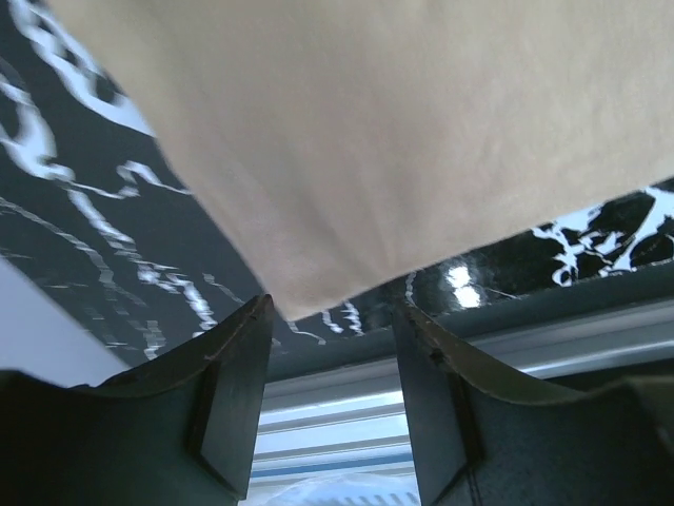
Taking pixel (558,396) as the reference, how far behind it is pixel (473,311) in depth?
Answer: Pixel (473,311) is farther by 11.6 cm.
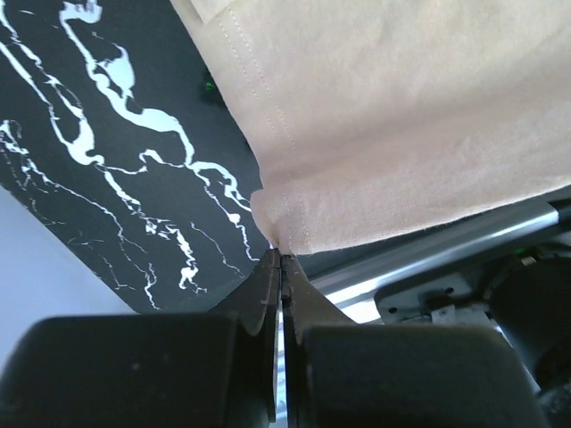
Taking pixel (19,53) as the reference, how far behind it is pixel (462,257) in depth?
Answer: Pixel (462,257) is farther by 6.8 cm.
